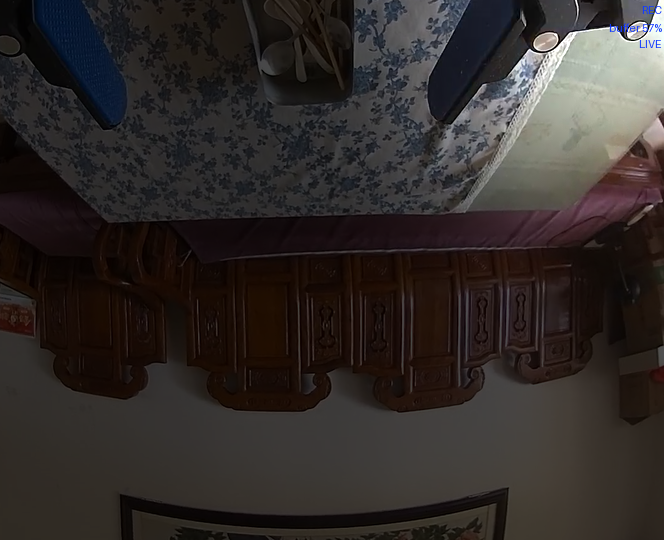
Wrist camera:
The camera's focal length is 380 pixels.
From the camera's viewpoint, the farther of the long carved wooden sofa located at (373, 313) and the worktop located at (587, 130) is the long carved wooden sofa.
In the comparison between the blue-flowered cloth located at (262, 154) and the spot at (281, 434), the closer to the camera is the blue-flowered cloth located at (262, 154).
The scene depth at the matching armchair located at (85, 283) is 1.47 metres.
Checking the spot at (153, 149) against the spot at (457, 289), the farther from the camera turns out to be the spot at (457, 289).
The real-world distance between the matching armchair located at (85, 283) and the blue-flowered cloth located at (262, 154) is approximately 1.31 metres.
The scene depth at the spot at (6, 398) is 1.38 metres.
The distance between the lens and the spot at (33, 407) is 1.39 metres.
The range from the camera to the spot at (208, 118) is 0.57 metres.
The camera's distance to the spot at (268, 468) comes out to 1.46 metres.
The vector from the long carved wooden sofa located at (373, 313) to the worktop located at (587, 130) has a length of 1.13 metres.
